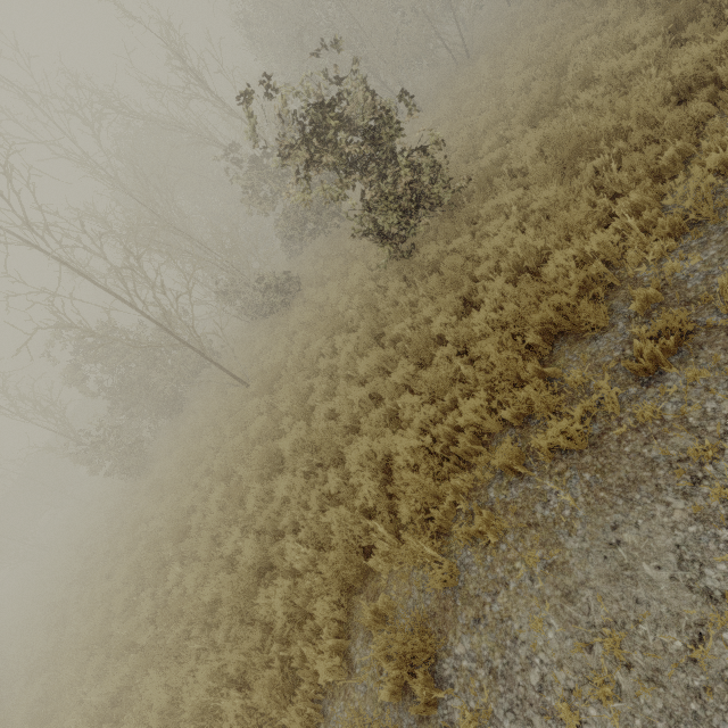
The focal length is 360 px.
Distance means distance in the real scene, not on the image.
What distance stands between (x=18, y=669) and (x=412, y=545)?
18662 mm

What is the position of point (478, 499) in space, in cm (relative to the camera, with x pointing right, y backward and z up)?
(132, -421, -157)

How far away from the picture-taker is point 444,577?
3.64 metres

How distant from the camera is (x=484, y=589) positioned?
3.58 m

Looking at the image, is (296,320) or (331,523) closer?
(331,523)

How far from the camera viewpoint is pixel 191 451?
13969 mm

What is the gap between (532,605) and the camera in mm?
3203

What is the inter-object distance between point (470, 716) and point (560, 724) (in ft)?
2.29

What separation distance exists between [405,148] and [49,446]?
18392 millimetres

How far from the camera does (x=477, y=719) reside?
3.01m

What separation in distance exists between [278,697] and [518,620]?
10.1 feet

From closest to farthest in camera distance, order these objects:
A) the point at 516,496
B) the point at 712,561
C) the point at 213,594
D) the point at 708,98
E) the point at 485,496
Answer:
1. the point at 712,561
2. the point at 516,496
3. the point at 485,496
4. the point at 708,98
5. the point at 213,594

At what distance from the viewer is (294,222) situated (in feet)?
51.4

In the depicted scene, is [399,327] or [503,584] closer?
[503,584]

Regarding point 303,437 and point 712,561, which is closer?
point 712,561

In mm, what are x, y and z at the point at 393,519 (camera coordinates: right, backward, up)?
(401, -5031, -2146)

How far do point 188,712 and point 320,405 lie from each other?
17.3ft

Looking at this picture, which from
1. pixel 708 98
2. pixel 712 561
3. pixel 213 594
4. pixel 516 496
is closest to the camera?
pixel 712 561

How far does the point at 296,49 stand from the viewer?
61.0ft

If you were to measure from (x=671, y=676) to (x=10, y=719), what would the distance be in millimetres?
17416

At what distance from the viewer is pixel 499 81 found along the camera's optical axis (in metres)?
12.4

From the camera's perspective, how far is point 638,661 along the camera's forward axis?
2.55 m

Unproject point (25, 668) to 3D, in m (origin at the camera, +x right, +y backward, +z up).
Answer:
(-11.51, -12.38, -10.35)
